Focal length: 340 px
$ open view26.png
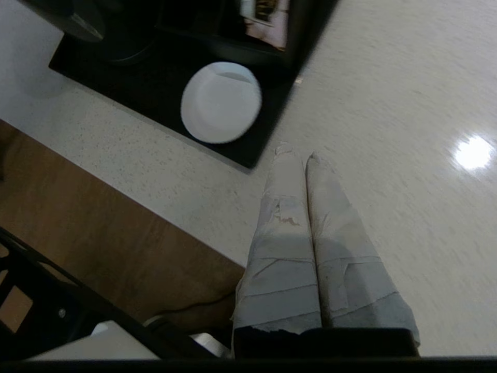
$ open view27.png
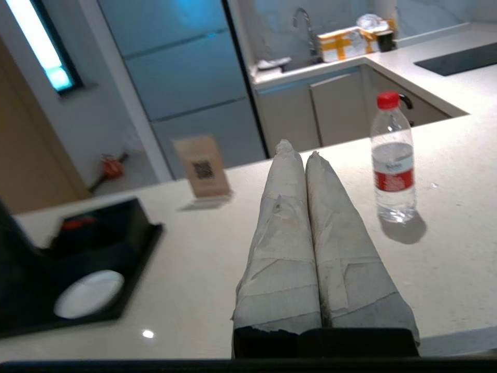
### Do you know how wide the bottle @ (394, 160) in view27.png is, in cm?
6.4 cm

